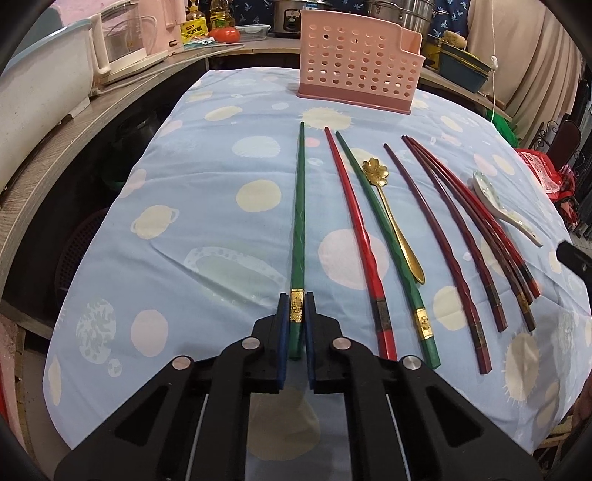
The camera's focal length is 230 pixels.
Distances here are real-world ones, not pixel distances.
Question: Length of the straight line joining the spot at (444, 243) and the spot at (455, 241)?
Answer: Roughly 0.016 meters.

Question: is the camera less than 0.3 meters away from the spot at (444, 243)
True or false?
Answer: true

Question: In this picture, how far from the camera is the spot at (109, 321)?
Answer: Roughly 0.110 meters from the viewpoint.

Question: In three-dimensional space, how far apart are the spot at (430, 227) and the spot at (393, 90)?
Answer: Just about 0.243 meters.

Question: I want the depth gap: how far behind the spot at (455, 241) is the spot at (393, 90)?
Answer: 0.110 meters more distance.

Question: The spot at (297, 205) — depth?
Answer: The depth is 0.168 meters.

